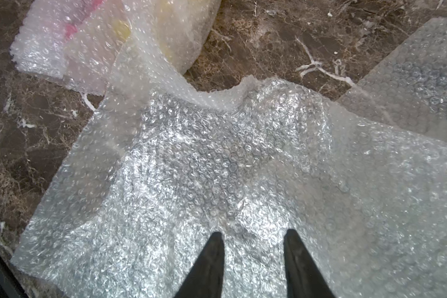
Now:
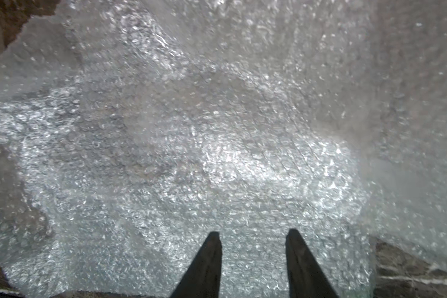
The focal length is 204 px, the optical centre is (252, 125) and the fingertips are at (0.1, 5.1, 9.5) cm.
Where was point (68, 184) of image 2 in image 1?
[151, 183]
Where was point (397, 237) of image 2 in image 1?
out of view
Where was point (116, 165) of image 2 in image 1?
[204, 198]
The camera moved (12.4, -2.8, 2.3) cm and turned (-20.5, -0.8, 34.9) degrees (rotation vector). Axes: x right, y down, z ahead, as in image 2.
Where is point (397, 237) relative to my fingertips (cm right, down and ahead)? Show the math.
In image 1: out of view, so can't triangulate
Estimated depth ~ 18.1 cm
Right of the camera ~ 12.9 cm
Down from the camera ~ 9.3 cm
Offset = (right, down, depth) - fingertips = (12.9, 9.3, 18.1) - (0.1, 5.1, 9.5) = (12.8, 4.2, 8.6) cm
Would the fingertips close on that exact spot? no
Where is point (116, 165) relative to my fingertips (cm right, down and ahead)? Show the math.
In image 1: (204, 198)
Lens distortion: small
Corrected for the turn = (204, 198) rotated by (20.5, 0.8, -34.9) degrees = (236, 138)
Parallax in x = 236 - 116 = 120 px
Pixels from centre = 236 - 252 = -16 px
Depth = (focal length * move right - pixels from centre * move ahead) / parallax = (204 * 12.4 - (-16) * 2.3) / 120 = (2529.6 - (-36.8)) / 120 = 2566.4 / 120 = 21.4 cm
Right of the camera ~ -14.4 cm
Down from the camera ~ 3.9 cm
Offset = (right, down, depth) - fingertips = (-14.4, 3.9, 21.4) - (0.1, 5.1, 9.5) = (-14.5, -1.2, 11.9) cm
Would the fingertips close on that exact spot? no
